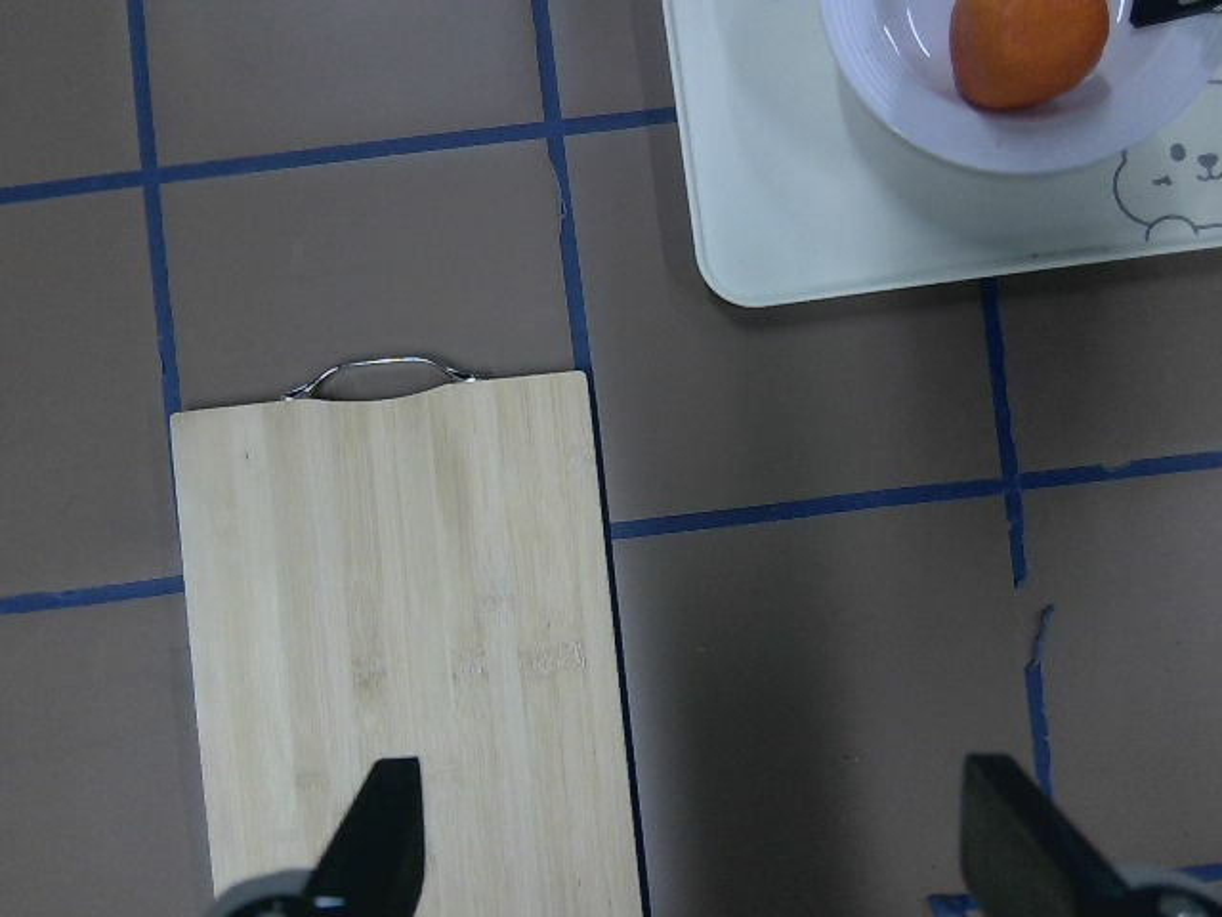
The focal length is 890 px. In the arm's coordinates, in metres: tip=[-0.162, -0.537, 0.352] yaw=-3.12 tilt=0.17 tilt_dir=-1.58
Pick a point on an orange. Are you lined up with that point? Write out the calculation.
Orange: at (1020, 52)
Where the gripper would land: (641, 597)
Offset right in the image: about 0.198 m
Offset up in the image: about 0.280 m
Image right, in the arm's axes = (cos(yaw), sin(yaw)) = (cos(-3.12), sin(-3.12)) = (-1.000, -0.022)
Image up, in the arm's axes = (-sin(yaw), cos(yaw)) = (0.022, -1.000)
Move = offset right * image right + offset up * image up = 0.198 * (-1.000, -0.022) + 0.280 * (0.022, -1.000) = (-0.192, -0.284) m
Goal = tip + move = (-0.162, -0.537) + (-0.192, -0.284) = (-0.354, -0.821) m
Length of the move = sqrt((-0.192)^2 + (-0.284)^2) = 0.343 m
Lined up (within 0.02 m)? 0.343 >= 0.02, so no
